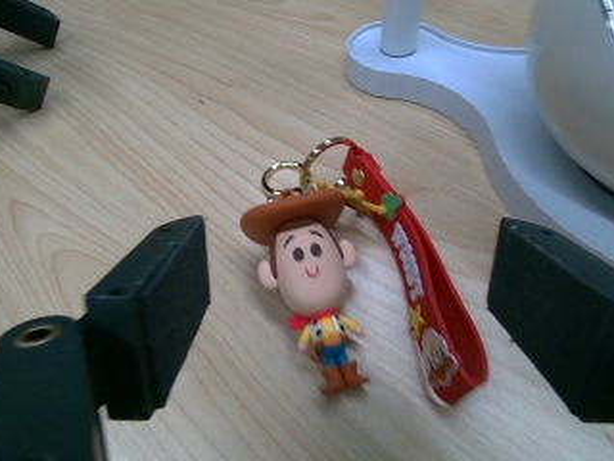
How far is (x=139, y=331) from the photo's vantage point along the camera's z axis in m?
0.07

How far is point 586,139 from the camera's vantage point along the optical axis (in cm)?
13.2

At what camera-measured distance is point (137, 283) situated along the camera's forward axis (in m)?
0.07

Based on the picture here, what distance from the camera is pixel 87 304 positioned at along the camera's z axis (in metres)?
0.07

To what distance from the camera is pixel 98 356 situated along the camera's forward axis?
68 mm

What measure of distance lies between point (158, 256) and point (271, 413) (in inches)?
3.22

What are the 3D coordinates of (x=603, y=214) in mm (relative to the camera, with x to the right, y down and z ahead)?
(114, -6, 156)

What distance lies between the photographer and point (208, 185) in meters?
0.20

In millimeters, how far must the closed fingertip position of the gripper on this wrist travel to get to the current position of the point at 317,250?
34

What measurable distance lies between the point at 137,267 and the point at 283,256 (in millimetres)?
76

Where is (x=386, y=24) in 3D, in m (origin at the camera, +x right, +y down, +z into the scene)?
(0.042, -0.109, 0.219)

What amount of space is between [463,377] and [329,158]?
0.12m

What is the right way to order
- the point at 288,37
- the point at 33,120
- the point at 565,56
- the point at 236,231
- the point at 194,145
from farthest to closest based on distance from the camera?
the point at 288,37 → the point at 33,120 → the point at 194,145 → the point at 236,231 → the point at 565,56

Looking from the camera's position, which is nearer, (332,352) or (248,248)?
(332,352)

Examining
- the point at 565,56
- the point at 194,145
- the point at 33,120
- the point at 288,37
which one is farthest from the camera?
the point at 288,37

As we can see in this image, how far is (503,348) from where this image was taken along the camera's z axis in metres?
0.14

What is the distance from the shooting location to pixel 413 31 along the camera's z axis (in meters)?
0.22

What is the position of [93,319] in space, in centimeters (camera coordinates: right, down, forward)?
(-3.4, 1.4, 6.7)

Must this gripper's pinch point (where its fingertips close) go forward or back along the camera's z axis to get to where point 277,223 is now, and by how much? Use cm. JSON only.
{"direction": "forward", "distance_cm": 3.8}

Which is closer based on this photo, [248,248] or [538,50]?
[538,50]

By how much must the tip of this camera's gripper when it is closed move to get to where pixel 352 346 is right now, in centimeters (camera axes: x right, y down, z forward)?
(0.5, 3.5, 3.6)

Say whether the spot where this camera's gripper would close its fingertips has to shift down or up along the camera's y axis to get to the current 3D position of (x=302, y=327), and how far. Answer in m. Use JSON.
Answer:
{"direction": "down", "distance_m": 0.027}

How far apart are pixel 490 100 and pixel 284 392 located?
0.16m

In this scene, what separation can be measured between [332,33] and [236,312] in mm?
201

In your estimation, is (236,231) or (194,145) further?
(194,145)

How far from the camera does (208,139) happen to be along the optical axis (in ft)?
0.72

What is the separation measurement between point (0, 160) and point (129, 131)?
0.224 feet
